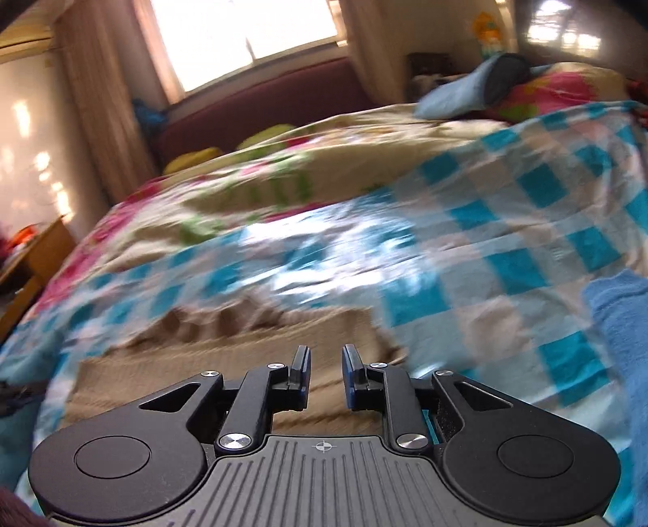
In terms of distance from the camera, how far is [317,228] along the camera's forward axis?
0.419 m

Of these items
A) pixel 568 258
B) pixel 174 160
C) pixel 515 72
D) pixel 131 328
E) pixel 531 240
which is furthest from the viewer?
pixel 174 160

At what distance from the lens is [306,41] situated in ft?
5.365

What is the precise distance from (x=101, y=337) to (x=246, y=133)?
180.7cm

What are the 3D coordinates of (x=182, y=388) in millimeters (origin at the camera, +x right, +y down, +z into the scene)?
(-41, 31, 76)

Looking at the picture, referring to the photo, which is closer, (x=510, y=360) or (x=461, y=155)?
(x=510, y=360)

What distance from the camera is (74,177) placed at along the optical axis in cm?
158.4

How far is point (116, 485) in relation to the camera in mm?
35

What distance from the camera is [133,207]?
3.348 ft

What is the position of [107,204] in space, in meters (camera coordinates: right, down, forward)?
(-1.747, -0.599, 1.914)

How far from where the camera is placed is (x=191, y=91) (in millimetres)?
1854

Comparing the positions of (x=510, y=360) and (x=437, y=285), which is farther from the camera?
(x=437, y=285)

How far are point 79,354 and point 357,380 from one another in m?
0.478

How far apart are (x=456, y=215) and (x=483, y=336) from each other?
18.2cm

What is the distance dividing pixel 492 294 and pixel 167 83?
2.506 metres

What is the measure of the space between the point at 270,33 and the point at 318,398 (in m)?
2.346

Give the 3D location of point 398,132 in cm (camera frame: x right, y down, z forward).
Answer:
(16.3, -32.7, 60.5)

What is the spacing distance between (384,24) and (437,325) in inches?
74.77

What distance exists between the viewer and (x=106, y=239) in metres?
0.800

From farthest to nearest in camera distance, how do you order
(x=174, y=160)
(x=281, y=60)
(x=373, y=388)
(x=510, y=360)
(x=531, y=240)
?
(x=174, y=160) → (x=281, y=60) → (x=531, y=240) → (x=510, y=360) → (x=373, y=388)

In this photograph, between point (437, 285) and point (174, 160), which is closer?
point (437, 285)

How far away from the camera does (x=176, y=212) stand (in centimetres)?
64.4

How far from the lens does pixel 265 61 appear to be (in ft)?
5.505
